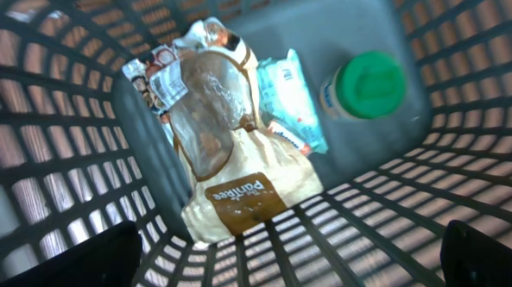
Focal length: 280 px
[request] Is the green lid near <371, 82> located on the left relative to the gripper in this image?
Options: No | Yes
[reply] No
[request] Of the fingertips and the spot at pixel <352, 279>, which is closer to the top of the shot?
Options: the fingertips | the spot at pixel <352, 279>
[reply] the fingertips
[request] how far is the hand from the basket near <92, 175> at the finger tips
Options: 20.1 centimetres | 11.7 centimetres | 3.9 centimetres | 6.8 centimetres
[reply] 20.1 centimetres
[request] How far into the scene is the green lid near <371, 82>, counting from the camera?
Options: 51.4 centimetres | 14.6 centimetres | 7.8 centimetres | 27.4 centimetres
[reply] 27.4 centimetres
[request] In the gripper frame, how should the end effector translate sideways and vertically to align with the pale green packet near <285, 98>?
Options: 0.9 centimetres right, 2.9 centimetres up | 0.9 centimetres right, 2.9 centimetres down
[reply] 0.9 centimetres right, 2.9 centimetres down
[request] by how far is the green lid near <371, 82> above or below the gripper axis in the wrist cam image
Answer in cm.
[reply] 0.1 centimetres up
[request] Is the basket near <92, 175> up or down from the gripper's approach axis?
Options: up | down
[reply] down
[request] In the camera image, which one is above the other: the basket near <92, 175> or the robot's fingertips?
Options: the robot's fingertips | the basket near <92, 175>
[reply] the basket near <92, 175>
